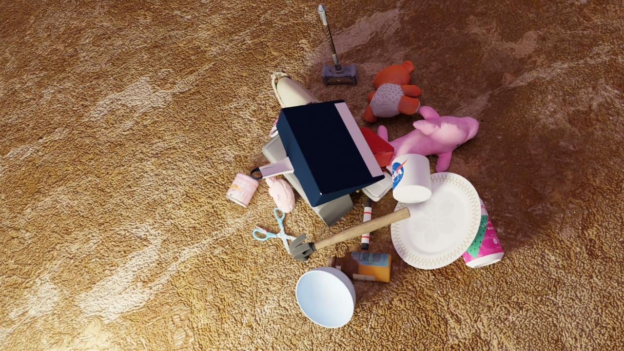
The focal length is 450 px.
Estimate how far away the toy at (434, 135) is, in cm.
114.6
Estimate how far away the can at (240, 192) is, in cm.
124.0
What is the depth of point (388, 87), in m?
1.175
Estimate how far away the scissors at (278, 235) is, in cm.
121.2
